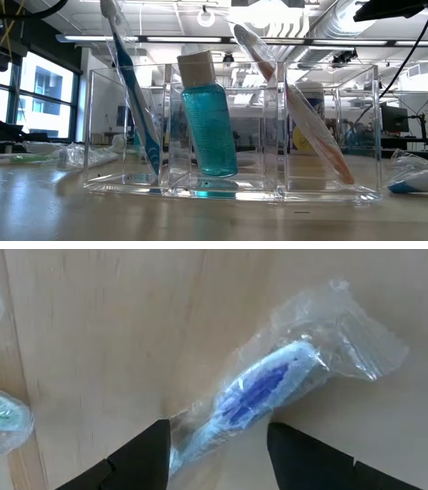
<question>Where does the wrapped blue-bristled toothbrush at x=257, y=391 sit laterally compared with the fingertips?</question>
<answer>It comes to 0.9 cm right.</answer>
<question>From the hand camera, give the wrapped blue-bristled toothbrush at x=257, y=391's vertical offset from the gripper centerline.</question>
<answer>That's 2.2 cm up, gripper frame.</answer>
